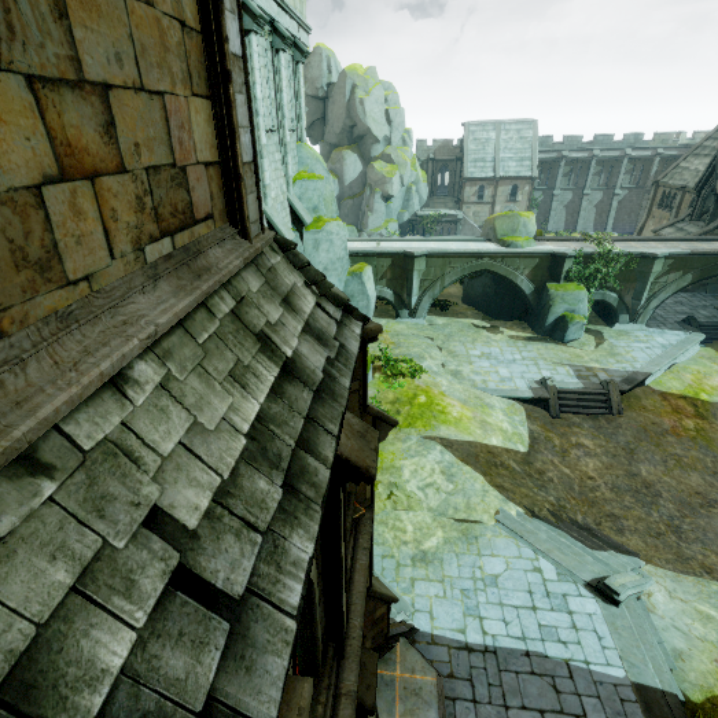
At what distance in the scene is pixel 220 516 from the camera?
2.46 metres

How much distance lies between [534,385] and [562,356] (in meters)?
4.46

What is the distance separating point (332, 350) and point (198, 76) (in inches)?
112

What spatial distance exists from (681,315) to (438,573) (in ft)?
97.3

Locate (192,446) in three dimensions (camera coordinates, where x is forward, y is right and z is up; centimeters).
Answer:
(260, -103, -54)

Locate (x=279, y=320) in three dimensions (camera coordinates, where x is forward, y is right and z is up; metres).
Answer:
(4.51, -0.83, 0.38)

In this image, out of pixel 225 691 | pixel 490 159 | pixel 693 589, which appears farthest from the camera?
pixel 490 159

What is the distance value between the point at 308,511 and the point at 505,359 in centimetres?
2525

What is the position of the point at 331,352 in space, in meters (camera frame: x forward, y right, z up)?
(5.01, -0.33, 0.06)

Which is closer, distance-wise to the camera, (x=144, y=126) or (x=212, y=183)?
(x=144, y=126)

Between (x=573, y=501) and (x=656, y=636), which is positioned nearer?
(x=656, y=636)

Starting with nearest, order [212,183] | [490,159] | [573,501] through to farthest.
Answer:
[212,183] → [573,501] → [490,159]

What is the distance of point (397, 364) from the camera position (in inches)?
958

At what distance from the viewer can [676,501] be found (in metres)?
18.0

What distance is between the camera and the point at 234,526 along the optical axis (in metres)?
2.48

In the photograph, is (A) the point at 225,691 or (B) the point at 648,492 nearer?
(A) the point at 225,691

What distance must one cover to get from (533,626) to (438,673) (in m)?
3.07

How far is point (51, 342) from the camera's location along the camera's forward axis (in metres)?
2.18

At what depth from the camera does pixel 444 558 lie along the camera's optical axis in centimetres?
1380

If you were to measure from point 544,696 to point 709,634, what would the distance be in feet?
19.2

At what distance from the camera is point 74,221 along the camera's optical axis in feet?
8.05

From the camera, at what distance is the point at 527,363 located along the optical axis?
26160 millimetres

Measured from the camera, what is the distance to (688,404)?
23.9m
